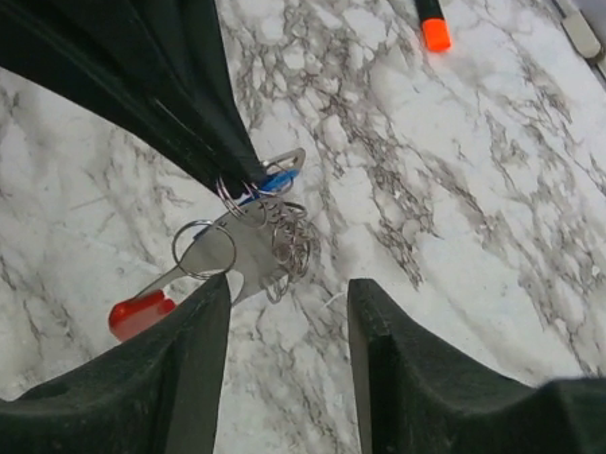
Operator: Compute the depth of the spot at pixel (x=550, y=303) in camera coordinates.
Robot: 475 mm.
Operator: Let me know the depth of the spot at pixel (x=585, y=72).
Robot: 603 mm.
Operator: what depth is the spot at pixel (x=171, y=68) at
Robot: 156 mm.
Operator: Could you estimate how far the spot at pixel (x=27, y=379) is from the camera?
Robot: 376 mm.
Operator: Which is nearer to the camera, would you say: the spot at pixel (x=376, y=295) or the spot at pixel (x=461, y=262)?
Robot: The spot at pixel (x=376, y=295).
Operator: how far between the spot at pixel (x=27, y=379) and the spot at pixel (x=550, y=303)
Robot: 432 mm.
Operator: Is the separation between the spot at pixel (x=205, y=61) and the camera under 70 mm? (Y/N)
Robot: N.
